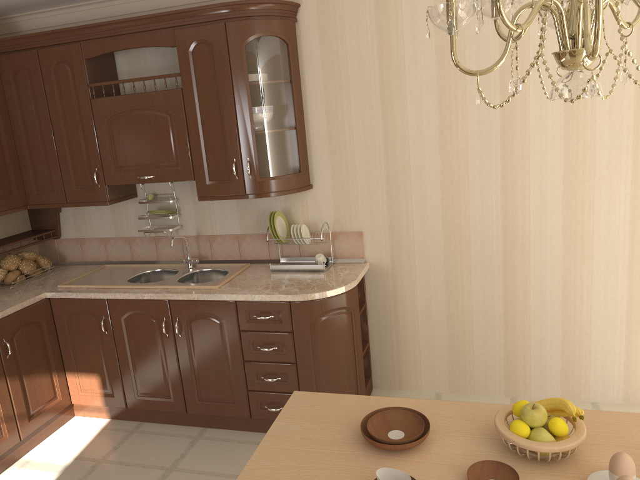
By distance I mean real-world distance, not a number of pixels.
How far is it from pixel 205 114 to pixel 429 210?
1.36m

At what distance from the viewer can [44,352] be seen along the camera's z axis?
10.7ft

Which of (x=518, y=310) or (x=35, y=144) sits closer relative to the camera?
(x=518, y=310)

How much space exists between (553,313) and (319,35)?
6.58 ft

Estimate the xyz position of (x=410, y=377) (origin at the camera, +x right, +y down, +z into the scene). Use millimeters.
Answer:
(559, 847, 3407)

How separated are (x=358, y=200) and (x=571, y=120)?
1194mm

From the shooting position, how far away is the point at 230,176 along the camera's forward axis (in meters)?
3.09

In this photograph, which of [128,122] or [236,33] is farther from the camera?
[128,122]

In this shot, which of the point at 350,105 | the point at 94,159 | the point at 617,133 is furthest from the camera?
the point at 94,159

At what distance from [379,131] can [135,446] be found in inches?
87.8

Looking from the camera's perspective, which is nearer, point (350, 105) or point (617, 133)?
point (617, 133)

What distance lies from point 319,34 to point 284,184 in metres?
0.85

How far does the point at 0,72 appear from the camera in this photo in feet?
11.0

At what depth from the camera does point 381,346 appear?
3411mm

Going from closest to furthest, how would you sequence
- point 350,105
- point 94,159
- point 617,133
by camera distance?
point 617,133 < point 350,105 < point 94,159

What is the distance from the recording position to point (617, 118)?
9.02 ft

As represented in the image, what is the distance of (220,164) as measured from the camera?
3097 millimetres

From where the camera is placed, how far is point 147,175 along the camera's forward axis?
3.23m

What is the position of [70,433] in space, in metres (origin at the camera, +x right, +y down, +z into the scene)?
(-1.48, 1.15, 3.30)

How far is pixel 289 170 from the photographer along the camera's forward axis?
10.2 ft

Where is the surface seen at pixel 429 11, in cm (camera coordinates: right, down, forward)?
(22, -46, 112)

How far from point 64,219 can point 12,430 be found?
4.76ft

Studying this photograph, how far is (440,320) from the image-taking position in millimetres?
3264
